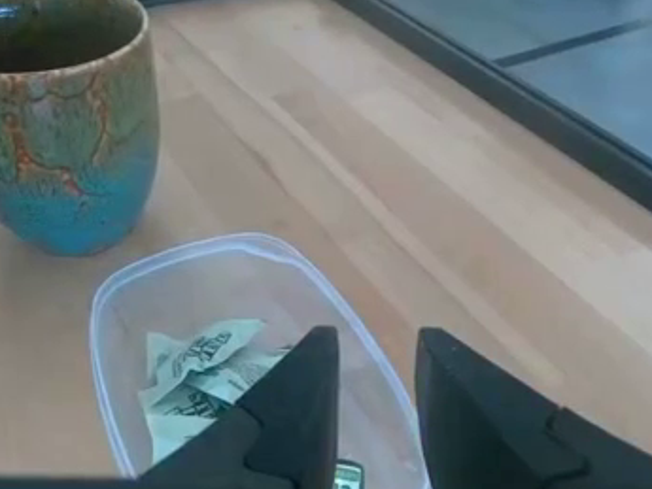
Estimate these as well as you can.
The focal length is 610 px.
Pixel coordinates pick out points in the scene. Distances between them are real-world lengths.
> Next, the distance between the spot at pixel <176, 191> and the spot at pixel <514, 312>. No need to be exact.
~0.21 metres
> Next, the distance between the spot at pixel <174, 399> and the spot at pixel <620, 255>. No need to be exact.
~0.27 metres
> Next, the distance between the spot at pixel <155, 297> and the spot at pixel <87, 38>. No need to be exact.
~0.14 metres
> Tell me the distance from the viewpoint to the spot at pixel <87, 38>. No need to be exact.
~0.31 metres
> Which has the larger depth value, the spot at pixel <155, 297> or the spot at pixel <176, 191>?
the spot at pixel <176, 191>
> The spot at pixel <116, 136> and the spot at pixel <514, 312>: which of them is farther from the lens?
the spot at pixel <514, 312>
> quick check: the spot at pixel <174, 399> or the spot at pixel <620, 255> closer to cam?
the spot at pixel <174, 399>
